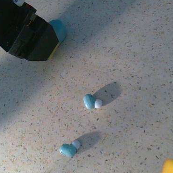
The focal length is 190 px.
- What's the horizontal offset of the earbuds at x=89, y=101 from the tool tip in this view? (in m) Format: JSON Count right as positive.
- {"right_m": 0.022}
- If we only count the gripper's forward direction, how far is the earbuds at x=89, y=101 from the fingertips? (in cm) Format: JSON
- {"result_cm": 15.4}
